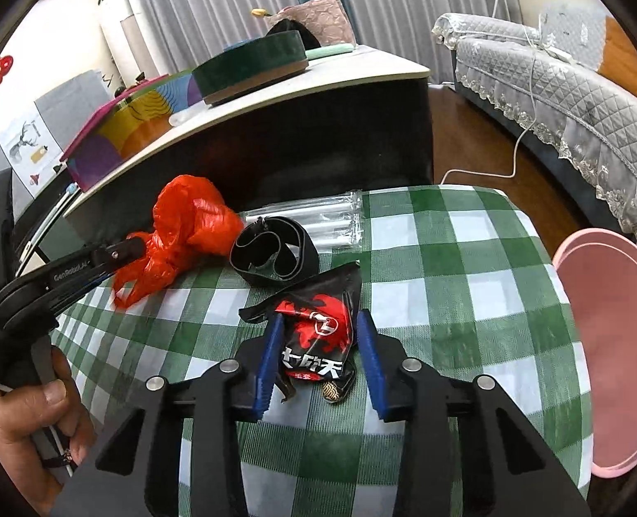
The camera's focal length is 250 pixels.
1. Where along the depth axis is the spot at pixel (162,249), counting from the camera, in inches? Just the number.
7.2
2. When you look at this photo, can you tell me which of the two, the spot at pixel (469,274) or the spot at pixel (271,183), is positioned farther away from the camera that took it?
spot at pixel (271,183)
3. How far is the spot at pixel (452,407) located from the spot at pixel (286,74), in inches? Just the number.
12.2
